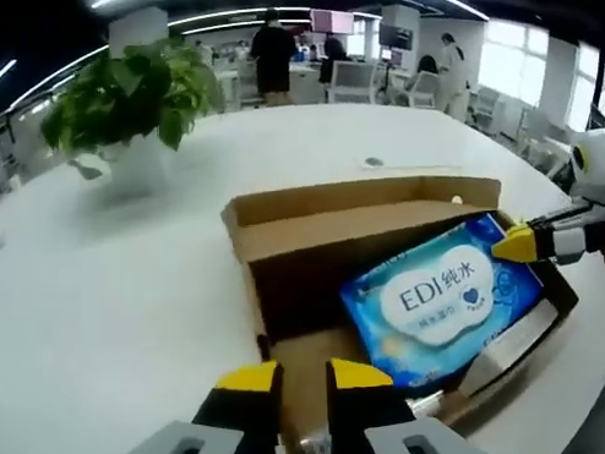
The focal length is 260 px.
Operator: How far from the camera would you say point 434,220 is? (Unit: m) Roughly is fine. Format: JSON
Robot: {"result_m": 0.23}
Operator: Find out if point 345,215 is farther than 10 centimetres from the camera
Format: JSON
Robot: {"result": true}
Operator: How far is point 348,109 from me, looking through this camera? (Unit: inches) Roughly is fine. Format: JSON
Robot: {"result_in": 36}
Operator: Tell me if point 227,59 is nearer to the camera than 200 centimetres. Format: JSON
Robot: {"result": false}
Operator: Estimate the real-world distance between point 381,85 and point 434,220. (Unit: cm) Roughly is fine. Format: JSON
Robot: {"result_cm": 389}
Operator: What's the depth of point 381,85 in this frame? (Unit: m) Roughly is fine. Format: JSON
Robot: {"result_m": 3.31}
